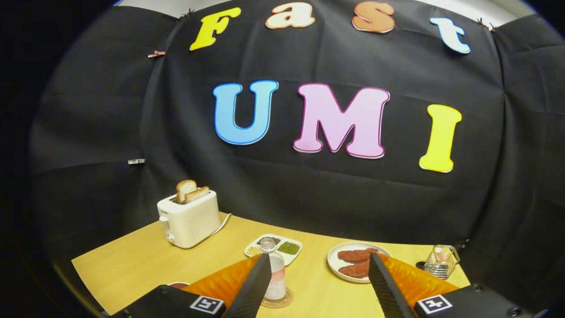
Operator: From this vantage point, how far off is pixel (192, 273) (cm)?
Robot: It's about 41.8 cm away.
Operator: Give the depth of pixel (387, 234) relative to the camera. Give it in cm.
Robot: Somewhere near 67.4 cm.
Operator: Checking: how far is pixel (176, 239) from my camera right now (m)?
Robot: That's 0.526 m.
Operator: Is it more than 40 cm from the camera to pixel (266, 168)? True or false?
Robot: True
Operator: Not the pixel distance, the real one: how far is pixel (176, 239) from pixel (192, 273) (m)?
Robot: It's about 0.152 m.
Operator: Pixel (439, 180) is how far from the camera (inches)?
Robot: Depth: 23.2 in.
